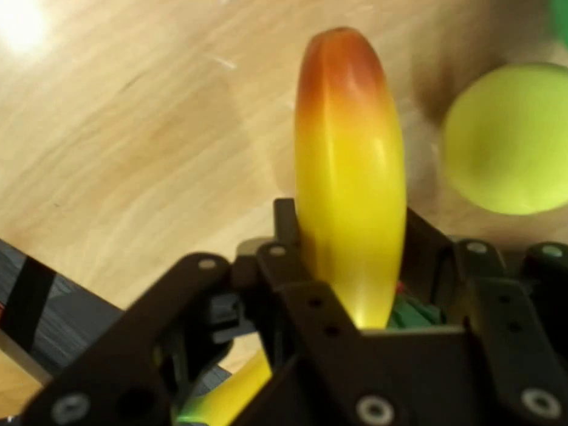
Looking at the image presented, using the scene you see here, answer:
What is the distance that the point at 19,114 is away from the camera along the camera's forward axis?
179mm

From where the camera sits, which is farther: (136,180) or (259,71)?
(136,180)

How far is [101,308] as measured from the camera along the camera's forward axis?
5.010ft

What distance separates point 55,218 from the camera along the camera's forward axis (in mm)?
215

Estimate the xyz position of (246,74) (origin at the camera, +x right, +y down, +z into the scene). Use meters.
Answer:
(-0.015, -0.055, 0.177)

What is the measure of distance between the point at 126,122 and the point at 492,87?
0.143 m

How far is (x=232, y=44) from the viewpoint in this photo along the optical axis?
0.169 meters

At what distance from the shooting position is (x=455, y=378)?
83 mm

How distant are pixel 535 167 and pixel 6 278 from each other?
5.226ft

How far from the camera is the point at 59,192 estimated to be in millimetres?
205

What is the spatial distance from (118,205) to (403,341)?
16.3cm

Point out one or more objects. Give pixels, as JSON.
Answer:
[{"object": "toy banana", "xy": [349, 140]}]

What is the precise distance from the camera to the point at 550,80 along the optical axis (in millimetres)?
151

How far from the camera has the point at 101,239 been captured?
0.227 m

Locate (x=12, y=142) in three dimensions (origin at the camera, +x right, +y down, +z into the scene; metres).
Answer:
(-0.115, -0.030, 0.187)

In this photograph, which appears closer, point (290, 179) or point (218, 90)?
point (218, 90)

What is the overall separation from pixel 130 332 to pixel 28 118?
0.428ft

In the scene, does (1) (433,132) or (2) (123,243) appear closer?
(1) (433,132)
